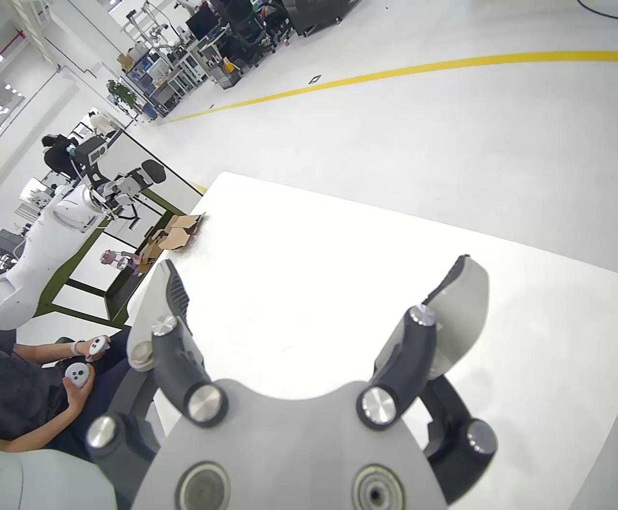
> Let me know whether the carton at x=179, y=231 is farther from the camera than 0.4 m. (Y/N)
Y
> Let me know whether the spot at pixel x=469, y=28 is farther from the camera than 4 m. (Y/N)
N
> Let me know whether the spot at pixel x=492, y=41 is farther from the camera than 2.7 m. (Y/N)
N
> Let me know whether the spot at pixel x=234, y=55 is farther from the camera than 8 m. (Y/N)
N
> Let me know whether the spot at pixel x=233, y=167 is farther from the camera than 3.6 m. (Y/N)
N
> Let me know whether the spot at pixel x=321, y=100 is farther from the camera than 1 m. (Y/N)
Y
